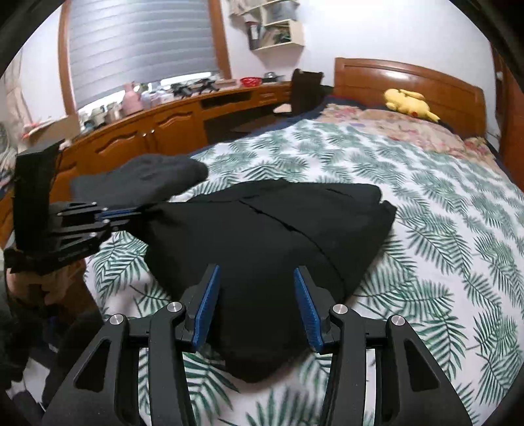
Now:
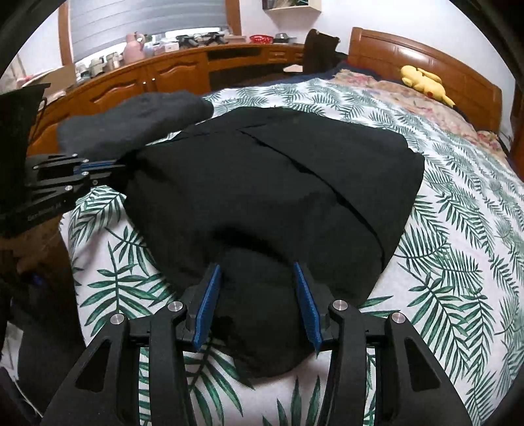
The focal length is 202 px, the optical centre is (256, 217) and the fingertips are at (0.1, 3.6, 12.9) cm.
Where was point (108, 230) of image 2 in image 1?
[132, 287]
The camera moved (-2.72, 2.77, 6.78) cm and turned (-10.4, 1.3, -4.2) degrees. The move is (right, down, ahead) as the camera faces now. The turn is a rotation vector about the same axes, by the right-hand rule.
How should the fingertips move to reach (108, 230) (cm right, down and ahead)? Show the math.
Match in image 1: (132, 287)
Lens distortion: noticeable, but triangulation still works here
With the camera's turn undone = (132, 287) rotated by (10.4, -1.3, 4.2) degrees = (127, 240)
Shift in x = 127 − 108 = 19 px
Pixels from centre = 127 − 256 = -129 px
Depth = (focal length × move right − pixels from centre × move ahead) / shift = (202 × (-2.72) − (-129) × 6.78) / 19 = (-549.44 − (-874.62)) / 19 = 325.18 / 19 = 17.1 cm
Right of the camera ≈ -15.5 cm
Down from the camera ≈ 1.3 cm
From the fingertips = (right, down, depth) − fingertips = (-15.5, 1.3, 17.1) − (0.1, 3.6, 12.9) = (-15.6, -2.3, 4.2) cm
Between the fingers? no
